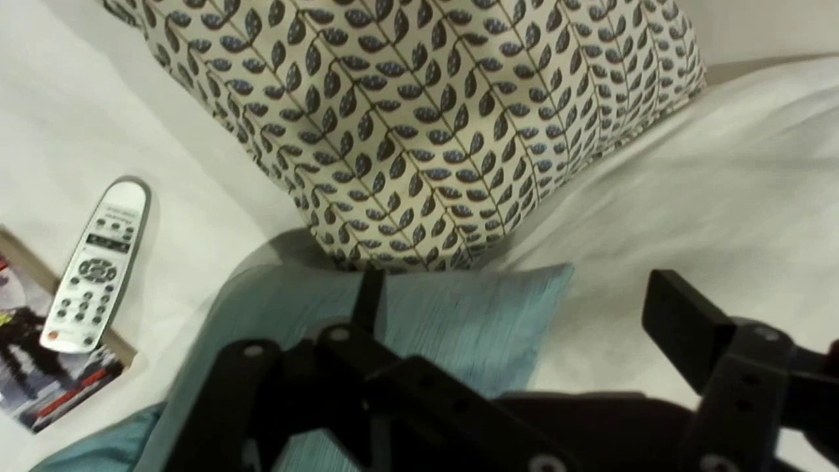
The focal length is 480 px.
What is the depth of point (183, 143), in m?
0.476
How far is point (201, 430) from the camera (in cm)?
8.4
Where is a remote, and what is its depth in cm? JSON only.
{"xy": [98, 265], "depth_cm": 45.4}
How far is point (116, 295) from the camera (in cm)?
46.4
